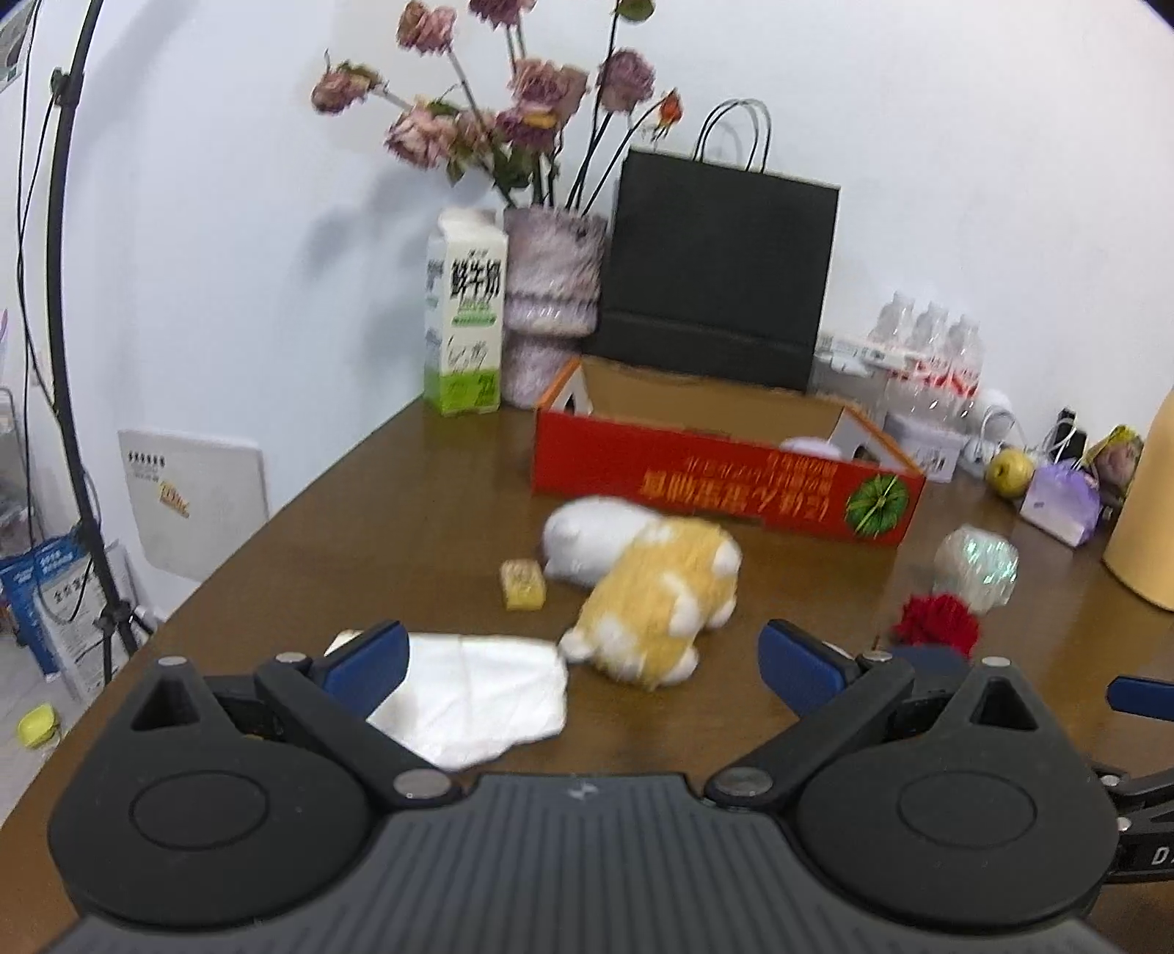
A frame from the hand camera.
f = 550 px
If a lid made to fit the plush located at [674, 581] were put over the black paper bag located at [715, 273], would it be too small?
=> yes
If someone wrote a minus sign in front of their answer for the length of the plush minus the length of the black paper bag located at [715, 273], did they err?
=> no
